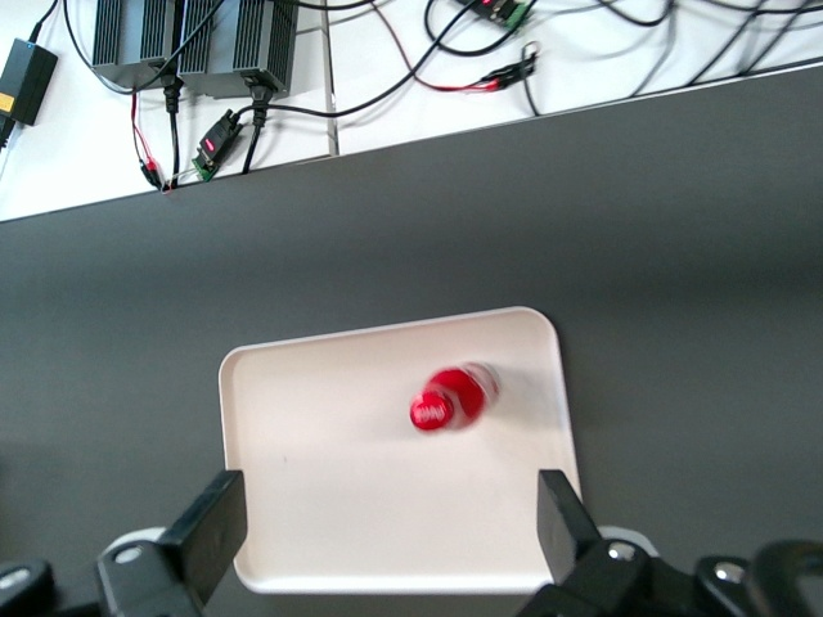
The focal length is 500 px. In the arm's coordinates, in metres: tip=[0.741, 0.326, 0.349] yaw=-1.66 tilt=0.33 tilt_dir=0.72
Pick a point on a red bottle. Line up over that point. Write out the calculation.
Red bottle: pixel (448, 397)
Where the gripper would land: (482, 404)
Gap right in the image ≈ -0.017 m
Gap up in the image ≈ 0.010 m
Image right, in the arm's axes = (cos(yaw), sin(yaw)) = (cos(-1.66), sin(-1.66)) = (-0.089, -0.996)
Image up, in the arm's axes = (-sin(yaw), cos(yaw)) = (0.996, -0.089)
Move = gap right × image right + gap up × image up = -0.017 × (-0.089, -0.996) + 0.010 × (0.996, -0.089) = (0.011, 0.016) m
Target = tip + move = (0.741, 0.326) + (0.011, 0.016) = (0.752, 0.342) m
Length of the move = √(0.011² + 0.016²) = 0.019 m
Lined up to begin with (within 0.02 m)? 0.019 < 0.02, so yes
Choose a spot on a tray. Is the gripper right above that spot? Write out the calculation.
Tray: pixel (336, 503)
Where the gripper would land: (482, 404)
Gap right in the image ≈ -0.170 m
Gap up in the image ≈ -0.114 m
Image right, in the arm's axes = (cos(yaw), sin(yaw)) = (cos(-1.66), sin(-1.66)) = (-0.089, -0.996)
Image up, in the arm's axes = (-sin(yaw), cos(yaw)) = (0.996, -0.089)
Move = gap right × image right + gap up × image up = -0.170 × (-0.089, -0.996) + (-0.114) × (0.996, -0.089) = (-0.098, 0.179) m
Target = tip + move = (0.741, 0.326) + (-0.098, 0.179) = (0.643, 0.505) m
Length of the move = √((-0.098)² + 0.179²) = 0.204 m
Lined up (within 0.02 m)? 0.204 ≥ 0.02, so no
